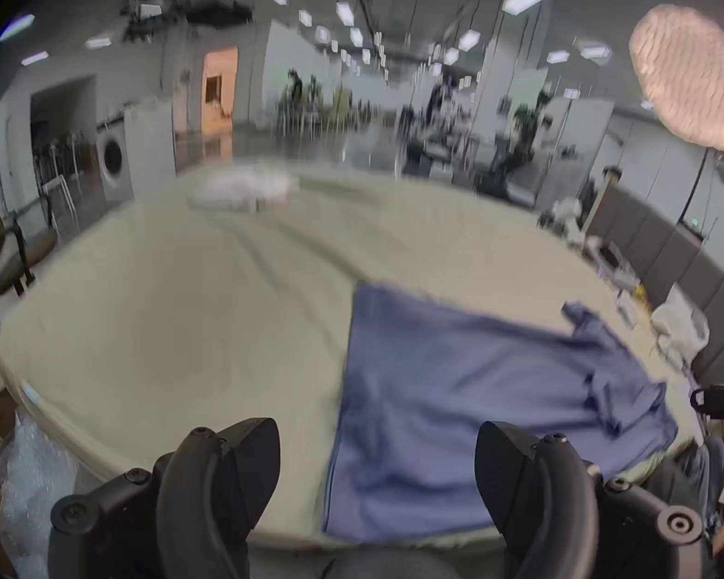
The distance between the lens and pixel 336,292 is 38.5 centimeters.
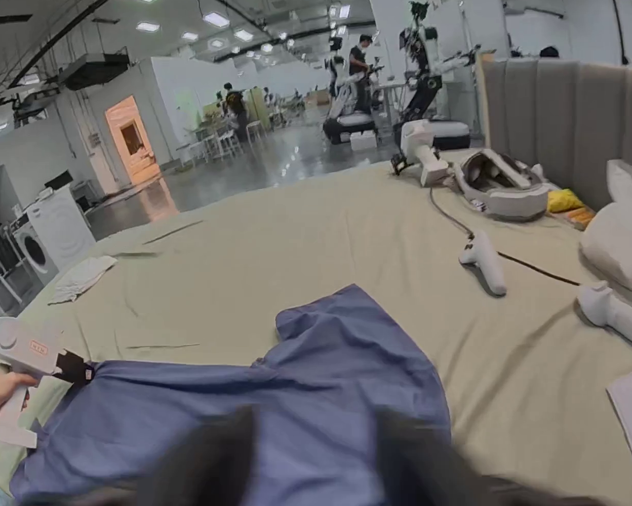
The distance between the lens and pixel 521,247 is 45.3 centimeters.
